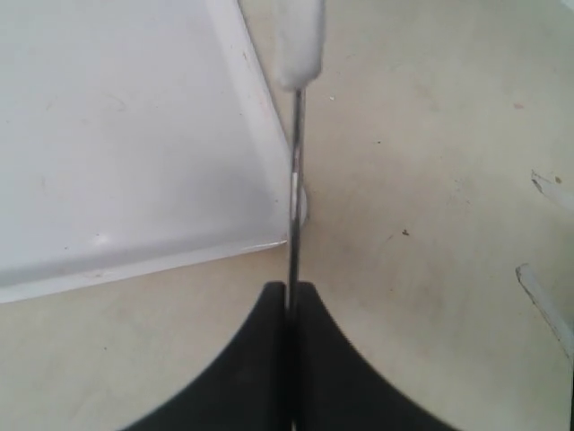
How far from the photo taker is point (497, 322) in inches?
11.78

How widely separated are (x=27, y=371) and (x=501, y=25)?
519 mm

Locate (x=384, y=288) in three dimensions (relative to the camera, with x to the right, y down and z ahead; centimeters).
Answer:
(6.1, 5.8, 27.5)

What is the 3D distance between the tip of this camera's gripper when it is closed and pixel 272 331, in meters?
0.032

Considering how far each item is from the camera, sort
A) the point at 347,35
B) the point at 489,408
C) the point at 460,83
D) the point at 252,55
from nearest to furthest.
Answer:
the point at 489,408, the point at 252,55, the point at 347,35, the point at 460,83

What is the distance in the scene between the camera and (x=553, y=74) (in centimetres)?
47.9

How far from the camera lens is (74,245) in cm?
21.5

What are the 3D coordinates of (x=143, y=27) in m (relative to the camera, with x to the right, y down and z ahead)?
(-0.092, -0.109, 0.289)

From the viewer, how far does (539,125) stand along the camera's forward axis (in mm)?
426

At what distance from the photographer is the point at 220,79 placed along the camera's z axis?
0.295 metres

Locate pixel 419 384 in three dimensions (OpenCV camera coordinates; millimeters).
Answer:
(77, 109, 256)

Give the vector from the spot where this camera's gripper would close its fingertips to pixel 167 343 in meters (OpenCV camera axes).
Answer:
(-0.059, 0.039, 0.094)

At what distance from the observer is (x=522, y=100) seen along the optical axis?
43.3cm

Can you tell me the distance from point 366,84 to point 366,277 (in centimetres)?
16.1

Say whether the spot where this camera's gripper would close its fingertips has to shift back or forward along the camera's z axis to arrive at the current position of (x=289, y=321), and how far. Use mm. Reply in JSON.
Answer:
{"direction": "back", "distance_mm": 26}

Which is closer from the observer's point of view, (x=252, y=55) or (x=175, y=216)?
(x=175, y=216)

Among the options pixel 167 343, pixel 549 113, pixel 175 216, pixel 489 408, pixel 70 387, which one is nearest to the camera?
pixel 70 387

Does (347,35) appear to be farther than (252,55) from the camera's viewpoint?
Yes

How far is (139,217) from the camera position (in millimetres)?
233

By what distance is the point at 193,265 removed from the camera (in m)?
0.235

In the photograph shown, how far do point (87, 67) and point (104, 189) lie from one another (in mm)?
79

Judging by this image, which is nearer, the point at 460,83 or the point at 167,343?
the point at 167,343

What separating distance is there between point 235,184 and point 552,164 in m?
0.307

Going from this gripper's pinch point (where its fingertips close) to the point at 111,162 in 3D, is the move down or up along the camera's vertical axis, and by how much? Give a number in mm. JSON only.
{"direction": "up", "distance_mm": 50}

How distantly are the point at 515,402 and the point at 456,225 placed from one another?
0.386 ft

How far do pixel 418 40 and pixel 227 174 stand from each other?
249 millimetres

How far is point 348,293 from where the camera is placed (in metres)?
0.264
